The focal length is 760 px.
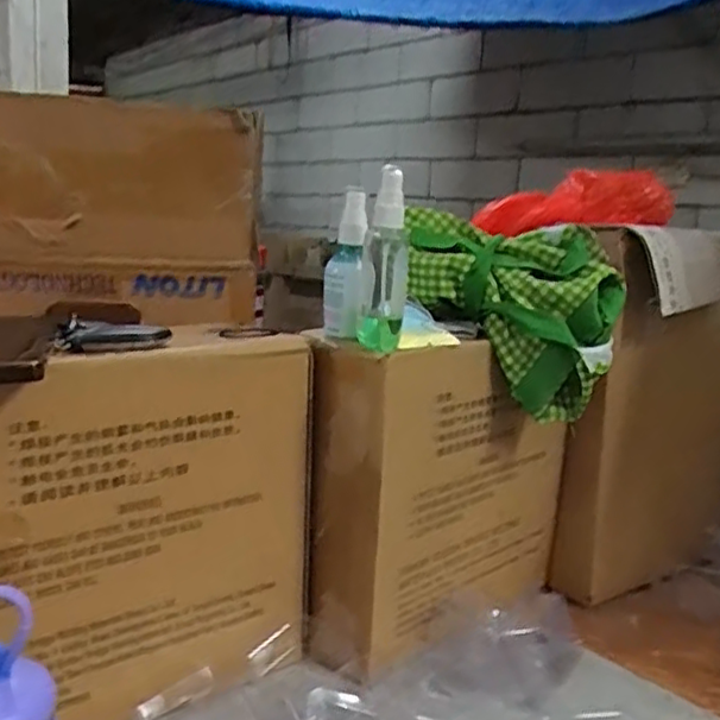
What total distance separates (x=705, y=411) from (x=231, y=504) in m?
0.599

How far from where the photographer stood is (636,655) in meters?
0.711

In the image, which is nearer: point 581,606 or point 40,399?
point 40,399

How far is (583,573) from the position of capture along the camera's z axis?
0.777m

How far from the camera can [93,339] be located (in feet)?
1.734

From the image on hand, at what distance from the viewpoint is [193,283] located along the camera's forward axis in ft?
2.490

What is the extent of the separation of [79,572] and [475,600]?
364 mm

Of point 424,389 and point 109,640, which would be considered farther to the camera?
point 424,389

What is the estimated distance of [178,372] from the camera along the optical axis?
1.756 feet

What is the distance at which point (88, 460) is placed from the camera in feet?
1.648

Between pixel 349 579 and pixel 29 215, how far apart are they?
47.9 cm

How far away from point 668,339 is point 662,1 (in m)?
1.332

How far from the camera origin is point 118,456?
51.5cm

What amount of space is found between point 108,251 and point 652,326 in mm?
558

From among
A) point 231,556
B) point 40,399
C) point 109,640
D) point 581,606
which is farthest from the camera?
point 581,606

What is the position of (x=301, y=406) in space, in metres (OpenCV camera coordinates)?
(-0.046, 0.037, 0.598)

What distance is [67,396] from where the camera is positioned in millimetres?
485

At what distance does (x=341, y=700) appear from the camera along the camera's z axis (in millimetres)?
488

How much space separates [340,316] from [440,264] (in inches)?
4.66

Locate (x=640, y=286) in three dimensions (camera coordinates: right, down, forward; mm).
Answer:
(279, -72, 755)

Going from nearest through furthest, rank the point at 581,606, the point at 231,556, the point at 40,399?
1. the point at 40,399
2. the point at 231,556
3. the point at 581,606

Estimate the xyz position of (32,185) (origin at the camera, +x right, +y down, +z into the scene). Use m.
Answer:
(-0.315, -0.167, 0.732)

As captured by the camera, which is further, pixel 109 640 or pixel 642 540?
pixel 642 540
